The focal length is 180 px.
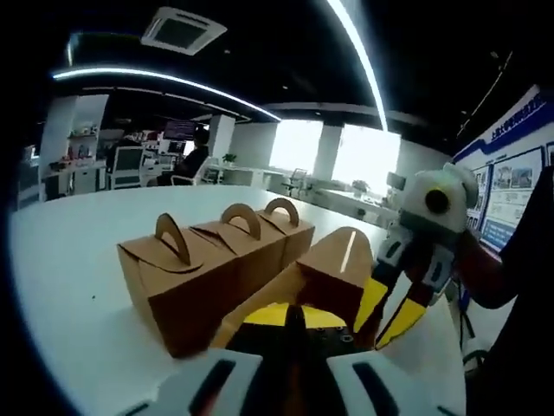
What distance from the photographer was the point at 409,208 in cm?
15.9

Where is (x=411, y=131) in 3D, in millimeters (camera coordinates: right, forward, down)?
(2885, 3258, -2209)

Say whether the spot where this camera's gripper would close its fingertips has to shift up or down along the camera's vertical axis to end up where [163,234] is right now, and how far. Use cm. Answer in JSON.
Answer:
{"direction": "up", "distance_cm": 3.9}

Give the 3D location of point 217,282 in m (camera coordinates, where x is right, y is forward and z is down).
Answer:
(-0.066, 0.150, 0.054)

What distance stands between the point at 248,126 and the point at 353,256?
5985 millimetres

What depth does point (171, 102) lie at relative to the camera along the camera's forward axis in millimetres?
3388

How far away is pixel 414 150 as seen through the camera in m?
3.362

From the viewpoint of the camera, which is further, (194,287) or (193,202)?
(193,202)

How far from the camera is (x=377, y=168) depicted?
153.59 inches

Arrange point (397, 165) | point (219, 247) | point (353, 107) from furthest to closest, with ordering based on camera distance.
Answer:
1. point (397, 165)
2. point (353, 107)
3. point (219, 247)

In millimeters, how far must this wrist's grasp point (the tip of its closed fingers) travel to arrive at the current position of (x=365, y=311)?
66

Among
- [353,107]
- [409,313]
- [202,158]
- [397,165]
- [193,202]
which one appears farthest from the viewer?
[397,165]

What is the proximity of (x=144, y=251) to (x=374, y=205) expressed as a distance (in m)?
2.262

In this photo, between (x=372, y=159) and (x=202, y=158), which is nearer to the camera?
(x=202, y=158)

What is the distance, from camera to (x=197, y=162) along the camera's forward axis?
6.212 feet

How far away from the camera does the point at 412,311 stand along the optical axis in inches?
4.24

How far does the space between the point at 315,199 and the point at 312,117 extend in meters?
2.274

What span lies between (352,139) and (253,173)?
8.484 feet

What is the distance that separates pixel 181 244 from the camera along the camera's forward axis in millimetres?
132

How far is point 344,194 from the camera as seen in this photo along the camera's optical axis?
251.5 centimetres

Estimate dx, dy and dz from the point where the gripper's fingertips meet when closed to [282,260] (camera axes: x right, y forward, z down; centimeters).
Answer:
(-1.0, 14.1, 0.3)

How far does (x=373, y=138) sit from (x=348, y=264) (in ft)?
15.167

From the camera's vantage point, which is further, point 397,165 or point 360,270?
point 397,165

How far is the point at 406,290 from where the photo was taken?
1.016 ft

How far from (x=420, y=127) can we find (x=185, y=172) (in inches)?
176.27

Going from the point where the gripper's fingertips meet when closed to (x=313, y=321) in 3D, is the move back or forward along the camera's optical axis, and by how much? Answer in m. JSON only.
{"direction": "back", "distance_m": 0.039}

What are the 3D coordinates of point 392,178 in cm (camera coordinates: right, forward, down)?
(234.4, 366.6, -105.2)
